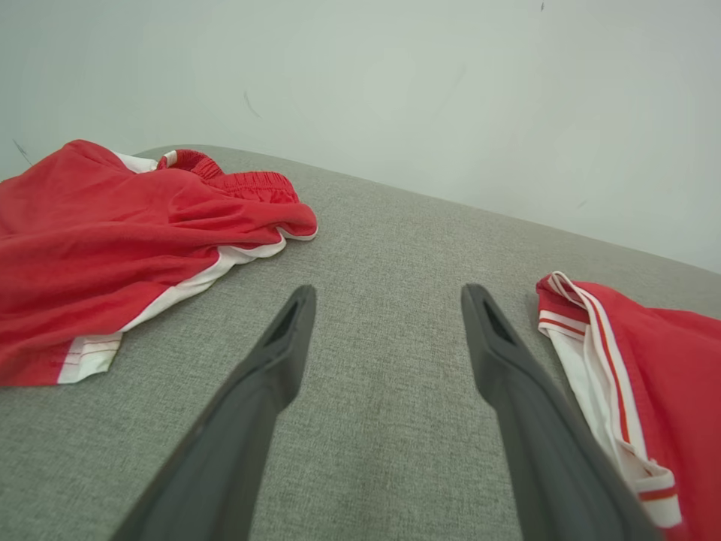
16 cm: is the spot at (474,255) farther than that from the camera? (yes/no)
Yes
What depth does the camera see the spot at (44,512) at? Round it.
13 cm
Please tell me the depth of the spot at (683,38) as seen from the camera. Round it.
44 cm
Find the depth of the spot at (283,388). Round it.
8 cm
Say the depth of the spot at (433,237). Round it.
33 cm
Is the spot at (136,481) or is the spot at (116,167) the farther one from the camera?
The spot at (116,167)
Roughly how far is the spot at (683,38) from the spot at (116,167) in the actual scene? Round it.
68 cm
